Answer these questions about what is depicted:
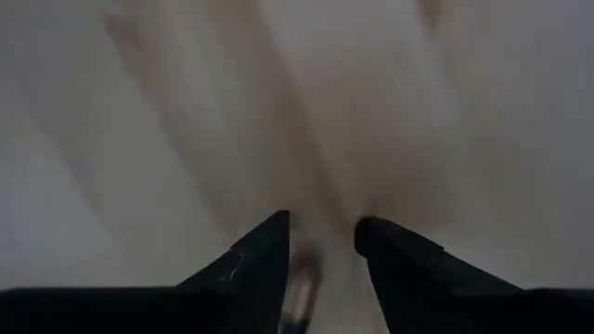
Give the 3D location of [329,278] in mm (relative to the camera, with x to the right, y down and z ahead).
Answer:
(10, 37, 100)

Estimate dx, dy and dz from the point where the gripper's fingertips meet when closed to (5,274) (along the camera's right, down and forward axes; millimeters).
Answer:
(-122, 21, 4)

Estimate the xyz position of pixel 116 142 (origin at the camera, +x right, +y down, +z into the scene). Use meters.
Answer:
(-0.058, -0.009, 0.095)

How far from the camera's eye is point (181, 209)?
0.321 feet

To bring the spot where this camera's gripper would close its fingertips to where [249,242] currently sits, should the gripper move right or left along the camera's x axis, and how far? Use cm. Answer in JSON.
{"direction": "left", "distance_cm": 2.3}

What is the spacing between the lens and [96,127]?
0.094m

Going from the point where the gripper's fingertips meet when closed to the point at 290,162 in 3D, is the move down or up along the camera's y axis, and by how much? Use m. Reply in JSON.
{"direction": "up", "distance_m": 0.020}

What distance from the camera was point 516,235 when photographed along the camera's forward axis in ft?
0.294

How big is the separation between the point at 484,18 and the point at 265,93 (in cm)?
6.0

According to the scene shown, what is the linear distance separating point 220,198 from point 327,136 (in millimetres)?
38

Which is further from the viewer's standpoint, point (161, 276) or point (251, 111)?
point (161, 276)

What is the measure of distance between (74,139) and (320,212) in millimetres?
82

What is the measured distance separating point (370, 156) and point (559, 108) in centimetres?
5.0

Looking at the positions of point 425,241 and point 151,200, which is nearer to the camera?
point 425,241

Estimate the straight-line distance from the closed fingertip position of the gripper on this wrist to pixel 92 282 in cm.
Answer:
9.1

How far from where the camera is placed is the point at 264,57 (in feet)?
0.268

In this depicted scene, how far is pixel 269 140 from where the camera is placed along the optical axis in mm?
87

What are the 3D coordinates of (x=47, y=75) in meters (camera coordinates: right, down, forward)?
(-0.077, -0.029, 0.091)

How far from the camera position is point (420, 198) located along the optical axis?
8.8 centimetres

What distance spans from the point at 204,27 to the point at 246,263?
0.211 ft

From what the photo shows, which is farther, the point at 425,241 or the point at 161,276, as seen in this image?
the point at 161,276

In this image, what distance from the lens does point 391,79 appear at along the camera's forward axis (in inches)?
3.14

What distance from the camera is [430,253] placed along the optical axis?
0.228ft

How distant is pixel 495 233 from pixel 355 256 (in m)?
0.043

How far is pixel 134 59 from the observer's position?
0.087 metres
